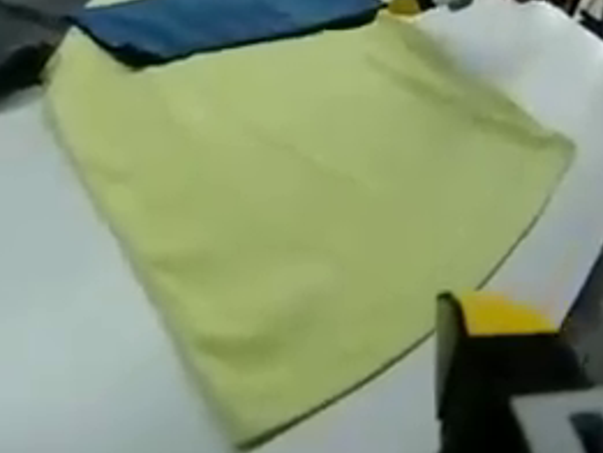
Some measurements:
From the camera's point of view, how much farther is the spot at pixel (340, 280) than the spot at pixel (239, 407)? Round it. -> I'd say 0.06 m.
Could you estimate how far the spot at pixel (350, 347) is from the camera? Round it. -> Around 0.22 m.
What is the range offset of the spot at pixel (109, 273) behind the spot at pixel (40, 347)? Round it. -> by 0.03 m
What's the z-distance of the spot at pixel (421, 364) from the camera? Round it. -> It's roughly 0.23 m from the lens.
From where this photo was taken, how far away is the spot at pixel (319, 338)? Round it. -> I'd say 0.22 m.
